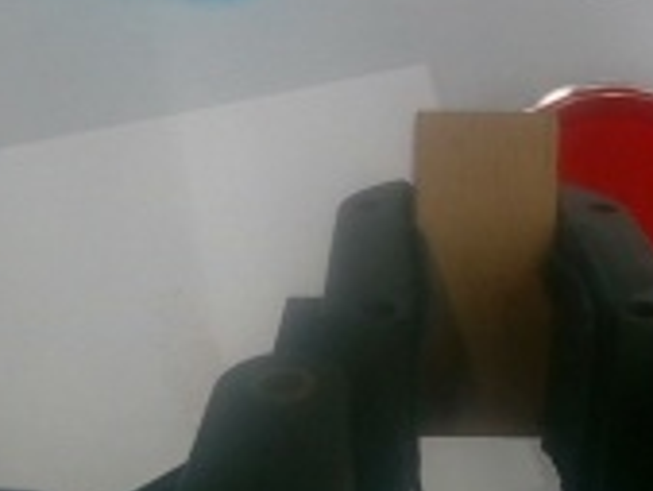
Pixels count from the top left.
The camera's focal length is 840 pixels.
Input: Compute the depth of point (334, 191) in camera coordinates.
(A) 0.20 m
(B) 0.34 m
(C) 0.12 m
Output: A
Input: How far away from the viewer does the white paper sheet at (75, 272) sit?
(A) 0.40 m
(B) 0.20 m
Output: B
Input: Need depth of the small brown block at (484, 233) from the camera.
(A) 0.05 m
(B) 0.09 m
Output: B
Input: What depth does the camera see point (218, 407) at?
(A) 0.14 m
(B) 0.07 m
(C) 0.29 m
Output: B
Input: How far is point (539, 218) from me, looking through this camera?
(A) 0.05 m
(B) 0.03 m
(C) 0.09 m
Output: C
